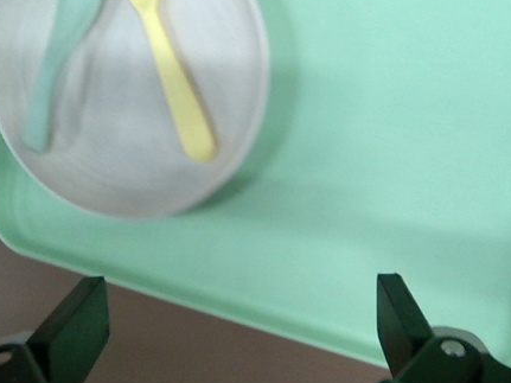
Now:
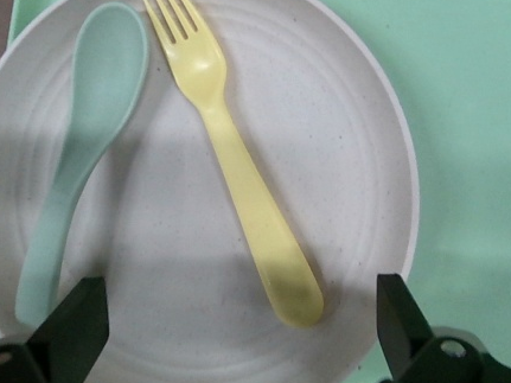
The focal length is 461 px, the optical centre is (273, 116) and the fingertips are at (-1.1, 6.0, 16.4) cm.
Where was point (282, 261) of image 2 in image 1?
[190, 119]
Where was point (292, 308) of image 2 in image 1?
[195, 151]
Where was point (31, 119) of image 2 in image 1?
[30, 15]
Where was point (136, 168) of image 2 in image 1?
[100, 52]
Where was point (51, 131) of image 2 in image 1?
[43, 23]
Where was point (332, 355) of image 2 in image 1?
[218, 179]
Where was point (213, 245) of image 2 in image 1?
[148, 107]
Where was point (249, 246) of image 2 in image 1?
[170, 109]
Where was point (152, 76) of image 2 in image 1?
out of view
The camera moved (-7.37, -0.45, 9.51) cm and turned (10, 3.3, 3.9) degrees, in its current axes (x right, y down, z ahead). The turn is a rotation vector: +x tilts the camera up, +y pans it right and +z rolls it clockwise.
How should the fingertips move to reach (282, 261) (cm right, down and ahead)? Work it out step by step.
In image 1: (190, 119)
Lens distortion: small
Without the rotation = (190, 119) rotated by (-10, -3.3, -3.9) degrees = (164, 208)
Disparity in x = 164 - 282 = -118 px
Pixels from centre = 164 - 273 = -109 px
Depth = (focal length * move right - pixels from centre * move ahead) / disparity = (461 * (-7.37) - (-109) * 9.51) / (-118) = (-3397.57 - (-1036.59)) / (-118) = -2360.98 / (-118) = 20.0 cm
Right of the camera = (x - centre x) * depth / focal length = (282 - 273) * 20.0 / 461 = 0.4 cm
Down from the camera = (y - centre y) * depth / focal length = (261 - 116) * 20.0 / 461 = 6.3 cm
From the fingertips = (right, down, depth) - fingertips = (0.4, 6.3, 20.0) - (-1.1, 6.0, 16.4) = (1.5, 0.3, 3.6) cm
Is that point where the fingertips would close? no
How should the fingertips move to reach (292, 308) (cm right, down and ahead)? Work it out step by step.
In image 1: (195, 151)
Lens distortion: small
Without the rotation = (195, 151) rotated by (-10, -3.3, -3.9) degrees = (170, 241)
Disparity in x = 170 - 292 = -122 px
Pixels from centre = 170 - 273 = -103 px
Depth = (focal length * move right - pixels from centre * move ahead) / disparity = (461 * (-7.37) - (-103) * 9.51) / (-122) = (-3397.57 - (-979.53)) / (-122) = -2418.04 / (-122) = 19.8 cm
Right of the camera = (x - centre x) * depth / focal length = (292 - 273) * 19.8 / 461 = 0.8 cm
Down from the camera = (y - centre y) * depth / focal length = (308 - 116) * 19.8 / 461 = 8.2 cm
From the fingertips = (right, down, depth) - fingertips = (0.8, 8.2, 19.8) - (-1.1, 6.0, 16.4) = (1.9, 2.2, 3.4) cm
Is that point where the fingertips would close? no
